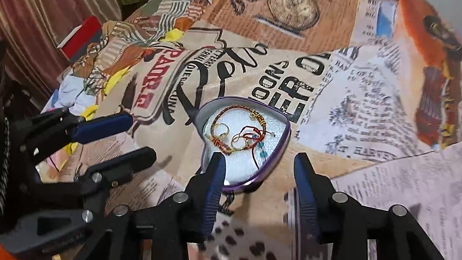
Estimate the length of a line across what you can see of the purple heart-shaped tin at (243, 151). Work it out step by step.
Real size ≈ 10.3 cm
Opposite edges: (241, 97), (246, 192)
Apparent size = √((246 - 241)² + (192 - 97)²) = 95 px
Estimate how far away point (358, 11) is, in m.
0.474
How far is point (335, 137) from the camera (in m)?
0.218
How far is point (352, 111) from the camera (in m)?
0.233
